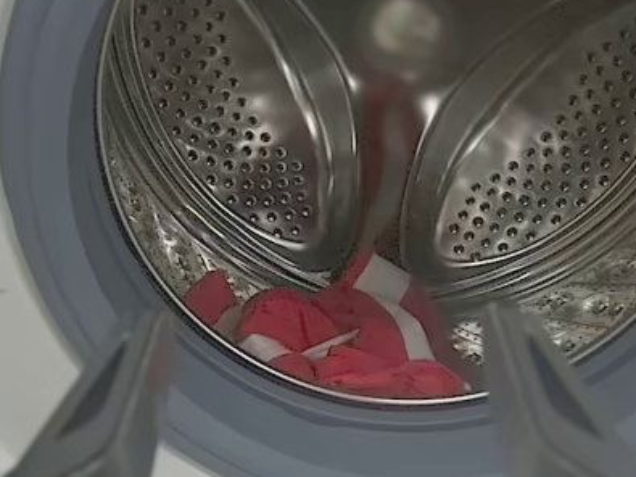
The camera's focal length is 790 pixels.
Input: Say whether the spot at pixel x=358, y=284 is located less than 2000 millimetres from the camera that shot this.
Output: Yes
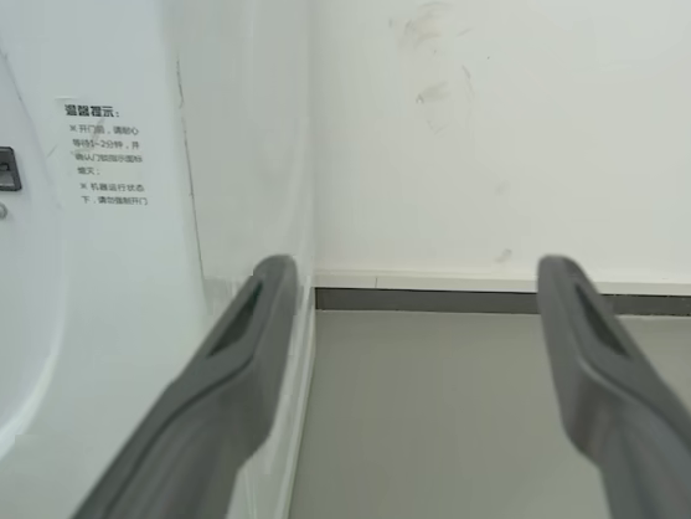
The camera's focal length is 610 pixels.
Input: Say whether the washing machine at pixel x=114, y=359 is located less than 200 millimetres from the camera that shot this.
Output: No
